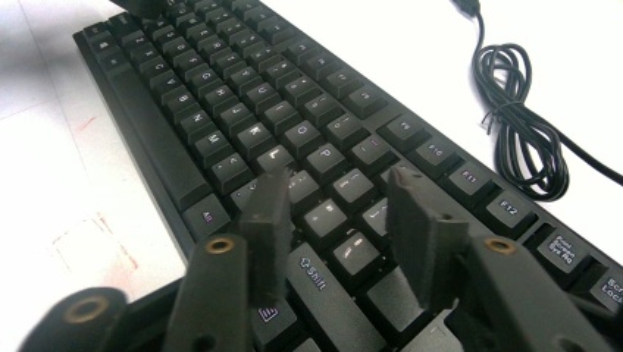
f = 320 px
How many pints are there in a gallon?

8 pints

Does the gap between the lens and pixel (x=491, y=245) exceed 9 cm?

No.

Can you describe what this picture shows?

A black computer keyboard lies on a white surface beside a bundled black cable, with dark gripper fingers in the foreground.

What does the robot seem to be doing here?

It seems to be reaching toward the keyboard, perhaps to press a key.

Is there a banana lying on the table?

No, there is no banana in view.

how far past the keyboard @ (x=219, y=96) is pixel (x=569, y=30), depth-wise
In cm, please.

Something like 5.7 cm.

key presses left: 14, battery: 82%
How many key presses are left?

14 key presses

Determine the distance from the keyboard @ (x=219, y=96) to pixel (x=53, y=173). In cm, please.

roughly 10.2 cm

